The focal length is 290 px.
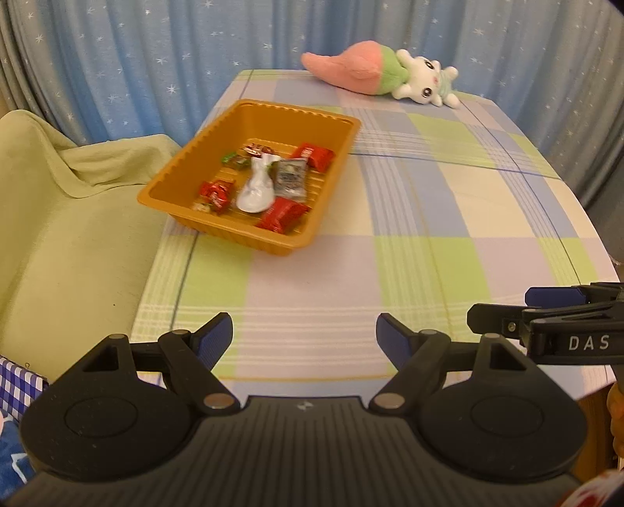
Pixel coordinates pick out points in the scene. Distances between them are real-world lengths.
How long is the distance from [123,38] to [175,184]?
0.814 metres

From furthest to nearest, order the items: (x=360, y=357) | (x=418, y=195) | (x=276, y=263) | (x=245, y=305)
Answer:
1. (x=418, y=195)
2. (x=276, y=263)
3. (x=245, y=305)
4. (x=360, y=357)

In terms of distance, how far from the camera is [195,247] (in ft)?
1.119

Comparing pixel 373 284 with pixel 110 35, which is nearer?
pixel 373 284

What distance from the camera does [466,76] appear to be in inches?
28.30

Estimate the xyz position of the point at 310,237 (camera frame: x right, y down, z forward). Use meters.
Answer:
(0.005, -0.009, 0.272)

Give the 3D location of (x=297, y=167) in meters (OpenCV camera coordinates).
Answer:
(-0.009, -0.113, 0.402)

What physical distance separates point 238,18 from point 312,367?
2.869ft

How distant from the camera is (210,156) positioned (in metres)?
0.401

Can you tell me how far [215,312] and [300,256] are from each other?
117 mm

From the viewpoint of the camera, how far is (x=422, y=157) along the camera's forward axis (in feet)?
1.552

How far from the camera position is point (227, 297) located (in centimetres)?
30.3

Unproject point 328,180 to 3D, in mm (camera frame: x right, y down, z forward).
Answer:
(28, -75, 323)

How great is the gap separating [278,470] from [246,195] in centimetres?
34.3

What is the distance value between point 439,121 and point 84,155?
115.8 cm

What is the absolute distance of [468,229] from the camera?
376 millimetres

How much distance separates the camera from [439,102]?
0.610m

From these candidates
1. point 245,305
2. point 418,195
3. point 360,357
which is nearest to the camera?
point 360,357

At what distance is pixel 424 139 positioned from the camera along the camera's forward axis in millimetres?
510

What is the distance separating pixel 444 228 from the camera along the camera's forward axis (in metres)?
0.374

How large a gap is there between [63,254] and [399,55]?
1132 mm

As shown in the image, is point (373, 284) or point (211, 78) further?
point (211, 78)

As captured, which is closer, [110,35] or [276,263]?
[276,263]
